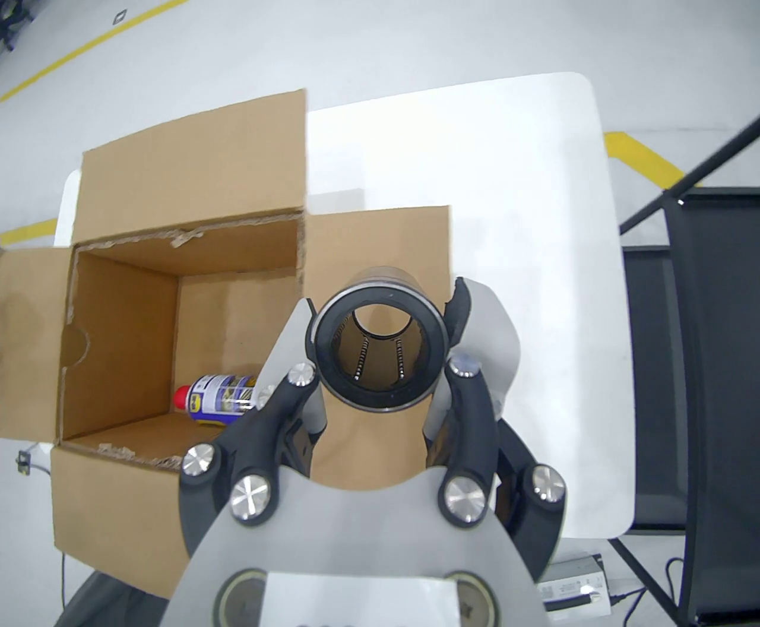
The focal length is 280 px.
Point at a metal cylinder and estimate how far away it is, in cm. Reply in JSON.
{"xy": [392, 371], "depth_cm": 11.9}
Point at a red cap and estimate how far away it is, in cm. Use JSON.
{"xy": [180, 397], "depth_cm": 37.0}
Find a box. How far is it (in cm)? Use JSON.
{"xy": [188, 264], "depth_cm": 38.6}
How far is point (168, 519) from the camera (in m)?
0.23
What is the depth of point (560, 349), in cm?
33.6
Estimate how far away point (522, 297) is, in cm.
35.2
